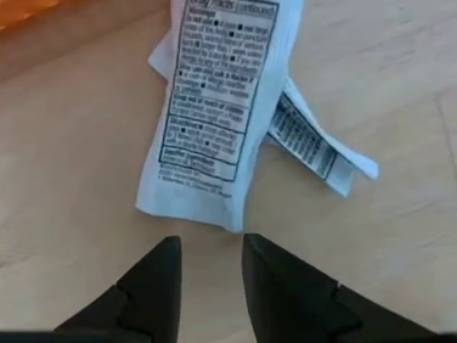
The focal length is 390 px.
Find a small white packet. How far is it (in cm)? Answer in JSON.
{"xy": [236, 10], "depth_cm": 9.6}
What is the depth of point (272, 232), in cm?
11.4
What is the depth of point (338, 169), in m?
0.109
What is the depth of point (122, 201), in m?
0.112
